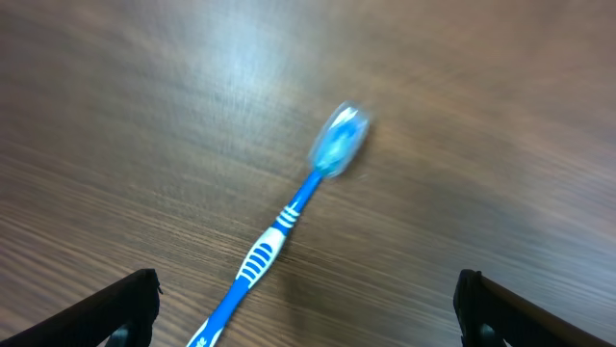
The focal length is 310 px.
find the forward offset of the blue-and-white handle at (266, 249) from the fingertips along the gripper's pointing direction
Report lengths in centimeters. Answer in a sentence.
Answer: To be level with the blue-and-white handle at (266, 249), the gripper must still advance 6 cm.
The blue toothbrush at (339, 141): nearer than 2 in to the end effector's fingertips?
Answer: nope
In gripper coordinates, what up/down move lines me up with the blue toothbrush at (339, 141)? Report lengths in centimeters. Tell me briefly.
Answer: It's 2 cm up in the gripper's frame.
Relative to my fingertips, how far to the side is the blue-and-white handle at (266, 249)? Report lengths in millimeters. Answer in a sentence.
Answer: The left-right offset of the blue-and-white handle at (266, 249) with respect to the end effector is 22 mm to the left.
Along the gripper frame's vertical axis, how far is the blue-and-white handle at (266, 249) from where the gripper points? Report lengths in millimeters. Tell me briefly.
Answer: Move the gripper 36 mm down.
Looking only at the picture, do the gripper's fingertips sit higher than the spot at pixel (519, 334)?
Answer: Yep.
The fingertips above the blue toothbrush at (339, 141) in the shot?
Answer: Nope.
